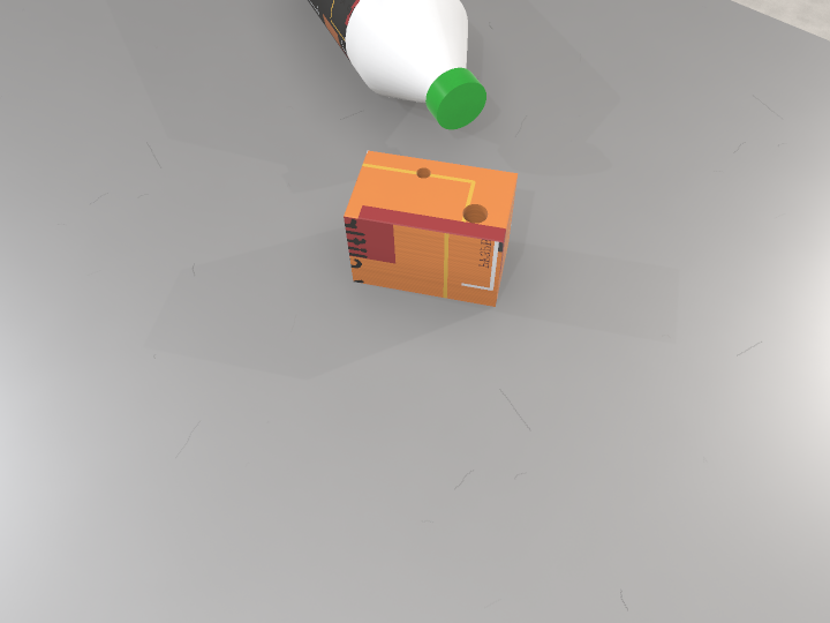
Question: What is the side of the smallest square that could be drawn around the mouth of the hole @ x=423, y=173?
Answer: 0.007 metres.

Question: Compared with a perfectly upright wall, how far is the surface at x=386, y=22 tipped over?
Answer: 44°.

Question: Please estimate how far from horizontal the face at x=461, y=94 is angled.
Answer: 90°.

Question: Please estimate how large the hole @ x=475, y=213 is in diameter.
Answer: 0.011 metres.

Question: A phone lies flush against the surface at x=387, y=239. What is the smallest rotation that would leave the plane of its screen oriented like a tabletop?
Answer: 90°.

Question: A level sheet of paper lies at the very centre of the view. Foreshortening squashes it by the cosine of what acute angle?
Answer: 33°.

